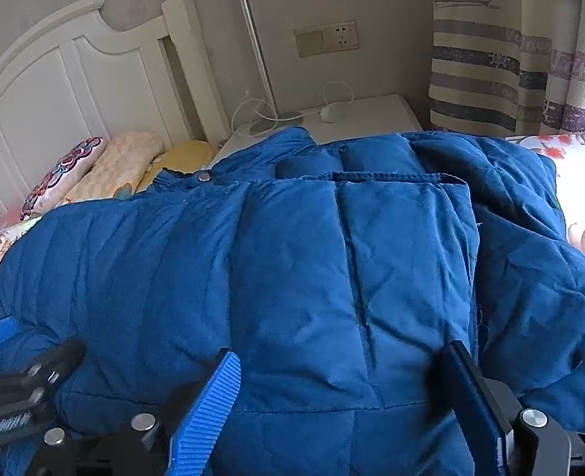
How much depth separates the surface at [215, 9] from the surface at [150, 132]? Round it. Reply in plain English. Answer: 0.20 meters, approximately.
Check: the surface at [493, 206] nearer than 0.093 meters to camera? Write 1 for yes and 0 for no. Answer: 0
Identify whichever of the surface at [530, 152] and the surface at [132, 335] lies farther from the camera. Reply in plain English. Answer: The surface at [530, 152], I'd say.
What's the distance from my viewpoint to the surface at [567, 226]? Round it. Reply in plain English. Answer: Approximately 0.18 meters.
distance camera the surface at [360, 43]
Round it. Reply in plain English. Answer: Roughly 0.82 meters from the viewpoint.
